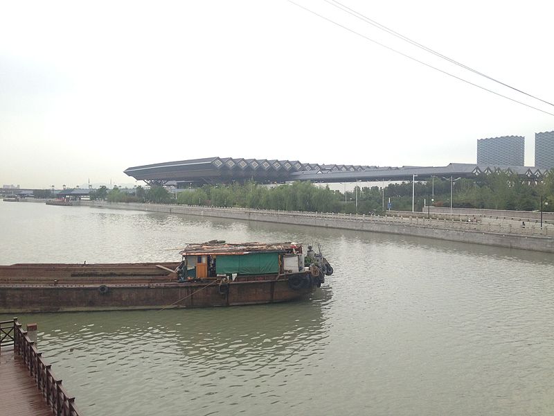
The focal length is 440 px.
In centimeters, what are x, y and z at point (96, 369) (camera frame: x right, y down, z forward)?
(-611, 546, 1506)

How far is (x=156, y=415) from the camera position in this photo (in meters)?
12.1

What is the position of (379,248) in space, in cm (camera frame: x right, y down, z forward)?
(1021, 405, 4441)

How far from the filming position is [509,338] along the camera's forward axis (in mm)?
18141

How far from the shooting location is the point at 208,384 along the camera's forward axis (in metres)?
14.1

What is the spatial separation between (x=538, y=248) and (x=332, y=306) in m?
27.8

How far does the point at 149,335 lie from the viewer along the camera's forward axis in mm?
18500

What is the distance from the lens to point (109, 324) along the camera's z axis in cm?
1966

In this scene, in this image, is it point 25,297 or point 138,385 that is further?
point 25,297

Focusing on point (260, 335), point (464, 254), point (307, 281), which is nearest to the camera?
point (260, 335)

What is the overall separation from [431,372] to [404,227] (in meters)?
42.0

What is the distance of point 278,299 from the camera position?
74.3ft

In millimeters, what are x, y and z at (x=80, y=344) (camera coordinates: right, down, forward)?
(-7676, 5320, 17375)

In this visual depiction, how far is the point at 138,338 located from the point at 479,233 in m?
39.0

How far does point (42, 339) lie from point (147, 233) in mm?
43907

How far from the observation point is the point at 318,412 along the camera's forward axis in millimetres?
12328

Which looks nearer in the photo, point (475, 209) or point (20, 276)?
point (20, 276)

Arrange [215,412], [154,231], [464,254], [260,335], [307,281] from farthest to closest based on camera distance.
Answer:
1. [154,231]
2. [464,254]
3. [307,281]
4. [260,335]
5. [215,412]

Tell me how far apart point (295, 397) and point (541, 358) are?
31.2 ft

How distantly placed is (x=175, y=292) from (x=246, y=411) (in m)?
10.00

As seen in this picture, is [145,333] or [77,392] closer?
[77,392]

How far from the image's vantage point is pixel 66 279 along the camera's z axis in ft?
73.3

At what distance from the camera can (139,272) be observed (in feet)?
79.5
